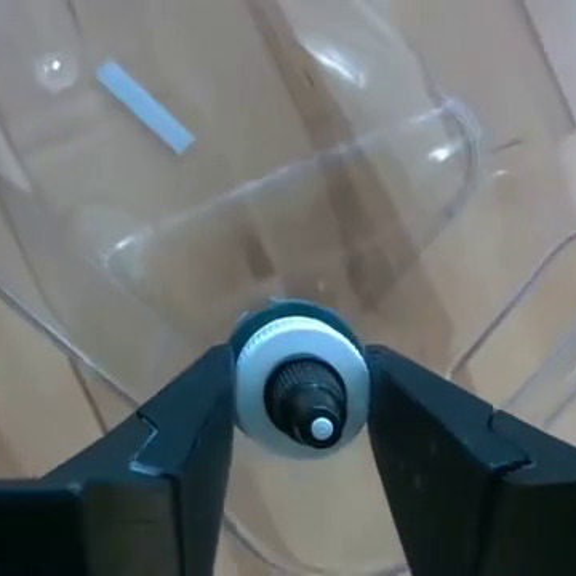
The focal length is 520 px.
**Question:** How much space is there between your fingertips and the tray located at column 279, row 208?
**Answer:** 0.111 metres

